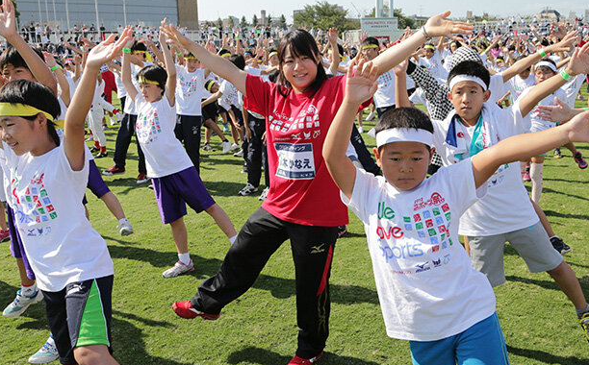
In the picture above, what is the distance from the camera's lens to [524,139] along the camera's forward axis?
2.20 meters

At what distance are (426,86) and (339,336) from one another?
2480 millimetres

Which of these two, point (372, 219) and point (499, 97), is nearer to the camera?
point (372, 219)

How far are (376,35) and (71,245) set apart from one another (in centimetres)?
4077

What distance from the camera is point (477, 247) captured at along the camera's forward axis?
3.77 metres

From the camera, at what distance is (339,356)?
3813 mm

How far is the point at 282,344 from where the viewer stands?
401 cm

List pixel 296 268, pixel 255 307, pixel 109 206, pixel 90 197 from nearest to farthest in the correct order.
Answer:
pixel 296 268 → pixel 255 307 → pixel 109 206 → pixel 90 197

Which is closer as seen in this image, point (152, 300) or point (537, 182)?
point (152, 300)

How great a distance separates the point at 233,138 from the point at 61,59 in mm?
17270

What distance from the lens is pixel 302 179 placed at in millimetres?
3353

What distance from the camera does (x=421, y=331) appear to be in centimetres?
239

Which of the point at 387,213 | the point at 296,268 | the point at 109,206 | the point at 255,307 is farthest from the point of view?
the point at 109,206

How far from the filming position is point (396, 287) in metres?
2.44

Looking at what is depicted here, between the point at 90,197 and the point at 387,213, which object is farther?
the point at 90,197

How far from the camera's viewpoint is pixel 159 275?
5.51 meters

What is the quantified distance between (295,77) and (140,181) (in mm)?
7063

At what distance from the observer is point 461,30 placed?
2640 millimetres

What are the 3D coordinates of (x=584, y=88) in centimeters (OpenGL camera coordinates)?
(1183, 381, -2157)

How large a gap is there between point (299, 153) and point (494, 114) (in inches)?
56.1

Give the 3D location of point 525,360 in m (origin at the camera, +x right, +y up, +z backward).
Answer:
(1.64, -1.27, -3.67)

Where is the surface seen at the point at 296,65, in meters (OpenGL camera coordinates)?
(0.01, 0.74, -3.31)

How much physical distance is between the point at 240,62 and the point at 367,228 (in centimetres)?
719
